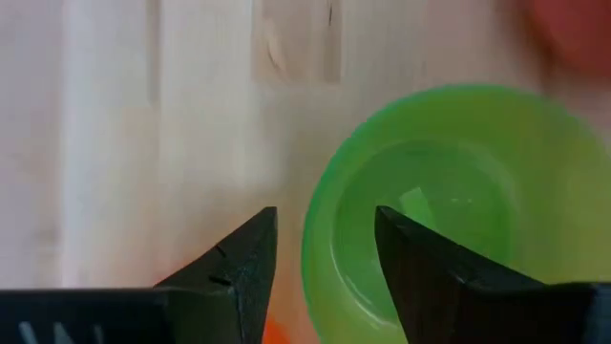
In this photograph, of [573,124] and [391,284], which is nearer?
[391,284]

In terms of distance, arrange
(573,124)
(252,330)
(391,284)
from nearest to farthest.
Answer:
1. (252,330)
2. (391,284)
3. (573,124)

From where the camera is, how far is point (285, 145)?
0.144 meters

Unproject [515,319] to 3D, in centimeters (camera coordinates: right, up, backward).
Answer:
(3.4, -2.4, -4.9)

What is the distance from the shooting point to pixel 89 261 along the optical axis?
0.467ft

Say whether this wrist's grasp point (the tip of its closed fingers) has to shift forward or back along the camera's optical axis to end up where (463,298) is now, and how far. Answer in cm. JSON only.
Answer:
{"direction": "back", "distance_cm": 4.8}

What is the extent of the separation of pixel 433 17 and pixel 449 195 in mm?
83

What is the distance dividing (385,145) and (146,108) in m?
0.111

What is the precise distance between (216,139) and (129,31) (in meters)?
0.065

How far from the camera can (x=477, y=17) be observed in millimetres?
145

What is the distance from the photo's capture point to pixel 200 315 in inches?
1.64

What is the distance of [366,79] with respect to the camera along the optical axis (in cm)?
14.5

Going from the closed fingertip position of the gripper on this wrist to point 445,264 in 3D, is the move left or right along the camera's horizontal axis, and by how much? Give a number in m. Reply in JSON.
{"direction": "right", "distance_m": 0.020}

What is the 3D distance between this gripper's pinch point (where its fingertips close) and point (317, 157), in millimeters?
43

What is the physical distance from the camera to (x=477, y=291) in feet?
0.188

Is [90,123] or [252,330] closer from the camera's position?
[252,330]

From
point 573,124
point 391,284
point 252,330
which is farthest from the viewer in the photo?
point 573,124

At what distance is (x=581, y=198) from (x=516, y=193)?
1.10 inches

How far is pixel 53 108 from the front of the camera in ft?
0.466

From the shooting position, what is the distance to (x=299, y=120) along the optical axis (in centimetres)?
14.4

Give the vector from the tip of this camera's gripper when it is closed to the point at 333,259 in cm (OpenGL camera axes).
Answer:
(0.3, -2.2, -3.3)

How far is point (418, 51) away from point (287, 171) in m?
0.083

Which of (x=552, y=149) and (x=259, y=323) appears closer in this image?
(x=259, y=323)

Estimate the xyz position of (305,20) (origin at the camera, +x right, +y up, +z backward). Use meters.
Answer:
(0.001, 0.070, -0.144)

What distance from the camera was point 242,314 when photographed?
6.2 centimetres

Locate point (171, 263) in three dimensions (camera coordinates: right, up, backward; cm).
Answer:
(-6.1, -4.2, -14.3)

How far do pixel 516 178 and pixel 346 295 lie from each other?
95 millimetres
